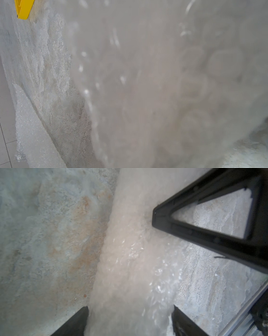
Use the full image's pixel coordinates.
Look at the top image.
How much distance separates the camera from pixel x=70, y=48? The camera is 25.0 centimeters from pixel x=70, y=48.
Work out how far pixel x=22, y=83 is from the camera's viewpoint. Somewhere near 47.0 centimeters.
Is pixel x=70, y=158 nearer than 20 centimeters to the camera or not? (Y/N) N
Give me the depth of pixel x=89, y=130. I'd say 25.3 centimeters.
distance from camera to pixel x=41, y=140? About 40.0 centimeters.
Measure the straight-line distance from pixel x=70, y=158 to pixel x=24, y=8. Best guess: 29.3 centimeters.
